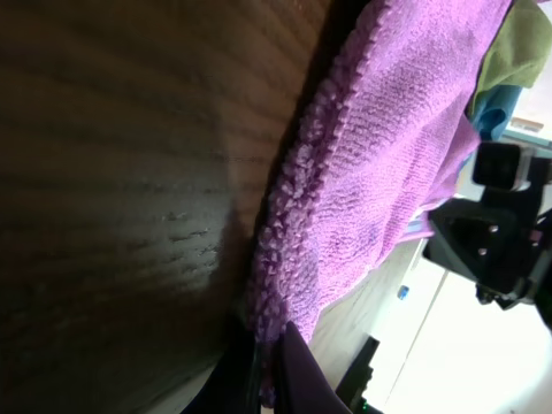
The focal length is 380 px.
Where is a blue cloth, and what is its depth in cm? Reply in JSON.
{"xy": [497, 99], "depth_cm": 49.1}
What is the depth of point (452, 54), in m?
0.15
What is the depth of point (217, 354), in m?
0.09
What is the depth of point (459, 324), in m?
3.22
